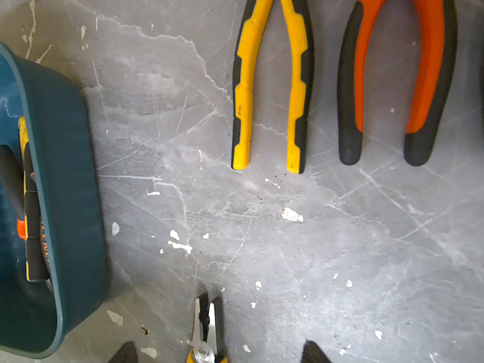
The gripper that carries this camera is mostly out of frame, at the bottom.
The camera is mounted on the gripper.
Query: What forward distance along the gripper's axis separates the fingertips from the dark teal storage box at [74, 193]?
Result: roughly 14.6 centimeters
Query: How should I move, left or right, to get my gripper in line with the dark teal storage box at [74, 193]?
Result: left
